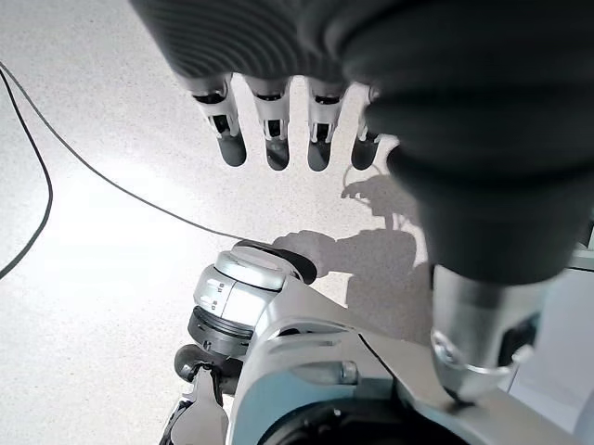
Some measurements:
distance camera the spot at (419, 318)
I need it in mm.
Approximately 705 mm.
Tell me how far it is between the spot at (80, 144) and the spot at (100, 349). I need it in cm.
Approximately 38.1 cm.
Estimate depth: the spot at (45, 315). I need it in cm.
Approximately 52.6 cm.
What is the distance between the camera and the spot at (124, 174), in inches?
Approximately 21.4 in.
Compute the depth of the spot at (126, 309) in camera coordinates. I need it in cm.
Approximately 54.9 cm.
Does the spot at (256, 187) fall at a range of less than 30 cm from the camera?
No.
